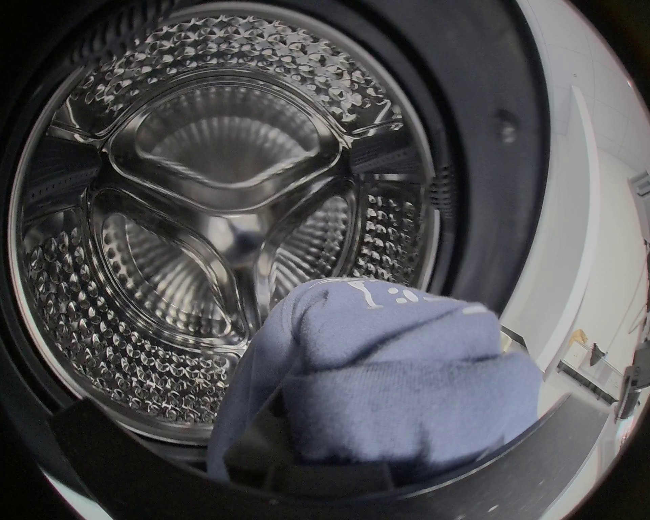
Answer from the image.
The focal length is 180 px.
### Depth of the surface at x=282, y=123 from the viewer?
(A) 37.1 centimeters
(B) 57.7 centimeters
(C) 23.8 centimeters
(C)

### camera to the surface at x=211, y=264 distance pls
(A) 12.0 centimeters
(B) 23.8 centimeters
(B)

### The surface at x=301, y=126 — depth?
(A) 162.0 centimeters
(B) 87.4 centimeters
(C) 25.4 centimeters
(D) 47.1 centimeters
(C)

